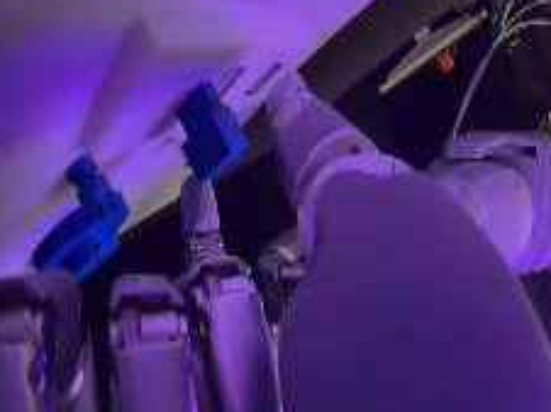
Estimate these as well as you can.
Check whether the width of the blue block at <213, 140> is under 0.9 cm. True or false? false
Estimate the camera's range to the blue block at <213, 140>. 11.8 cm
